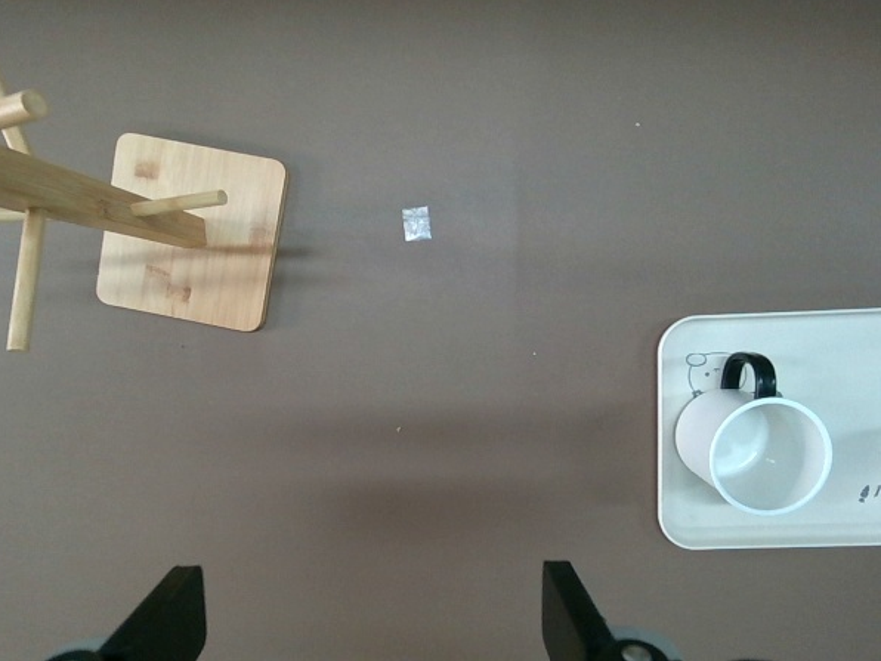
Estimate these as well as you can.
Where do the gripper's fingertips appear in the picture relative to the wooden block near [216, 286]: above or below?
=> Below.
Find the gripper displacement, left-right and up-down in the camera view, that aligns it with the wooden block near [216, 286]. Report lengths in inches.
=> 6.8 inches to the left, 3.9 inches up.
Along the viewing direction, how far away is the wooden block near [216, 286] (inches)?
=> 21.1 inches.
